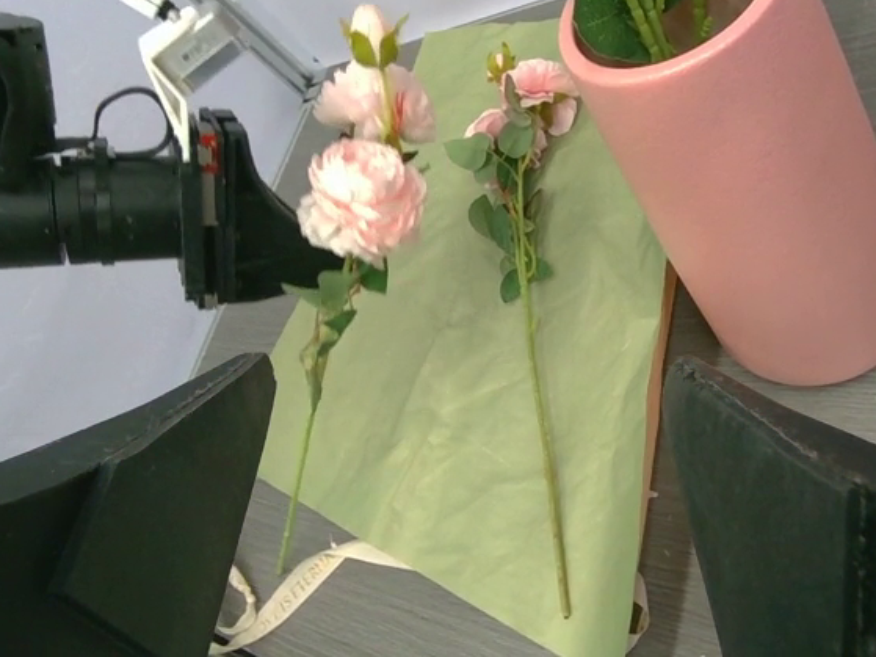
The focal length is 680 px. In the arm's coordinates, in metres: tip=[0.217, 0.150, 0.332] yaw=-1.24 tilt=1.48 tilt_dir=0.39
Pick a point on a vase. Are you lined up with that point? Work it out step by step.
Vase: at (735, 124)
Where the gripper would land if lowered vertically: (794, 591)
Offset right in the picture ≈ 0.061 m (measured parallel to the ground, though from here the point appears left of the landing spot)
Offset up in the picture ≈ 0.113 m
Picture right, in the arm's axes = (cos(yaw), sin(yaw)) = (cos(-1.24), sin(-1.24)) = (0.325, -0.946)
Picture up, in the arm's axes = (-sin(yaw), cos(yaw)) = (0.946, 0.325)
Move = offset right * picture right + offset up * picture up = 0.061 * (0.325, -0.946) + 0.113 * (0.946, 0.325) = (0.127, -0.021) m
Target = tip + move = (0.217, 0.150) + (0.127, -0.021) = (0.344, 0.129) m
Length of the move = sqrt(0.127^2 + (-0.021)^2) = 0.129 m
Lined up (within 0.02 m)? 0.129 >= 0.02, so no
